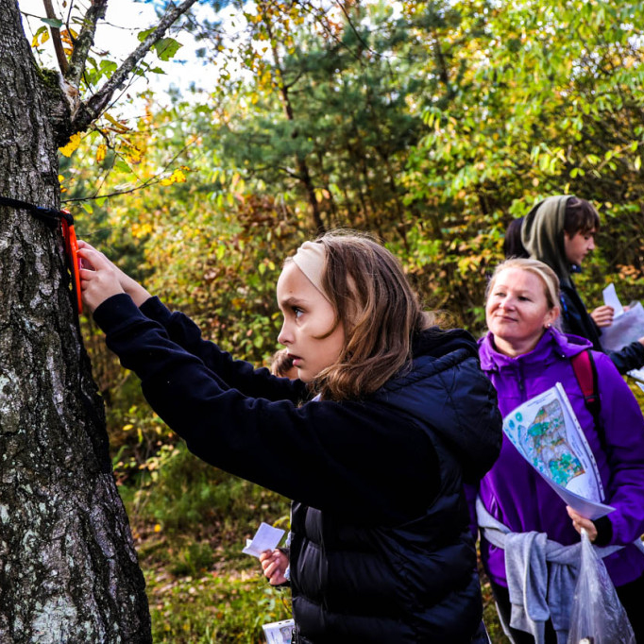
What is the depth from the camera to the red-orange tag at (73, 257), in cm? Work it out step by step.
Edge pixels: (64, 211), (82, 312)
Real size across the view ≈ 26.6 cm
Size in the image = √((82 - 64)² + (312 - 211)²) = 103 px
Focal length ≈ 590 px
Distance from the camera = focal length · real size / size in the image = 590 · 26.6 / 103 = 152.4 cm
